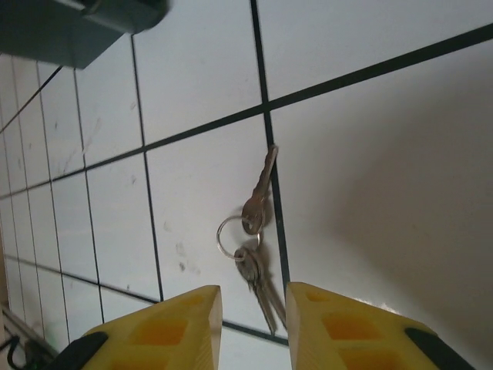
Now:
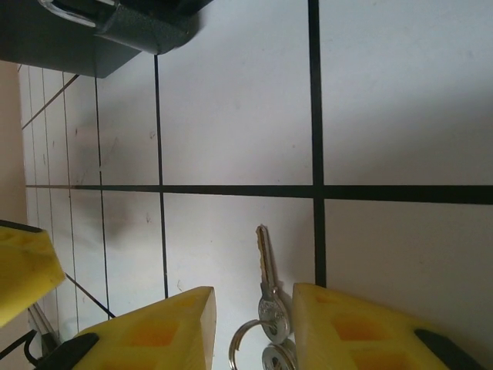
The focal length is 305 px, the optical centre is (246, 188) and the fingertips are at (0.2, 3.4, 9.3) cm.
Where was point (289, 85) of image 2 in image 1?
[238, 37]
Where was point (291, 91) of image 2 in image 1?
[240, 40]
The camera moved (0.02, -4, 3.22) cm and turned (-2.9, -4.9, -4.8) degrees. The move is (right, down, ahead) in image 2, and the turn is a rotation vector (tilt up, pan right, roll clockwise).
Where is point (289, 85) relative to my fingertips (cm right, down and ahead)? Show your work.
Match in image 1: (238, 37)
Lens distortion: small
With the camera's turn undone = (238, 37) rotated by (2.9, 4.9, 4.8) degrees = (278, 18)
Parallax in y = 18 − 85 = -67 px
Pixels from centre = 18 − 188 = -170 px
Depth = (focal length × move down − pixels from centre × move ahead) / parallax = (305 × (-4) − (-170) × 3.22) / (-67) = (-1220 − (-547.4)) / (-67) = -672.6 / (-67) = 10.0 cm
Right of the camera = (x − centre x) × depth / focal length = (289 − 246) × 10.0 / 305 = 1.4 cm
Down from the camera = (y − centre y) × depth / focal length = (85 − 188) × 10.0 / 305 = -3.4 cm
Offset = (right, down, depth) − fingertips = (1.4, -3.4, 10.0) − (0.2, 3.4, 9.3) = (1.2, -6.8, 0.7) cm
Between the fingers? no
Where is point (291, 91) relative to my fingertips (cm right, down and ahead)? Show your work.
Match in image 1: (240, 40)
Lens distortion: small
With the camera's turn undone = (240, 40) rotated by (2.9, 4.9, 4.8) degrees = (280, 21)
Parallax in y = 21 − 91 = -70 px
Pixels from centre = 21 − 188 = -167 px
Depth = (focal length × move down − pixels from centre × move ahead) / parallax = (305 × (-4) − (-167) × 3.22) / (-70) = (-1220 − (-537.74)) / (-70) = -682.26 / (-70) = 9.7 cm
Right of the camera = (x − centre x) × depth / focal length = (291 − 246) × 9.7 / 305 = 1.4 cm
Down from the camera = (y − centre y) × depth / focal length = (91 − 188) × 9.7 / 305 = -3.1 cm
Offset = (right, down, depth) − fingertips = (1.4, -3.1, 9.7) − (0.2, 3.4, 9.3) = (1.2, -6.5, 0.4) cm
Between the fingers? no
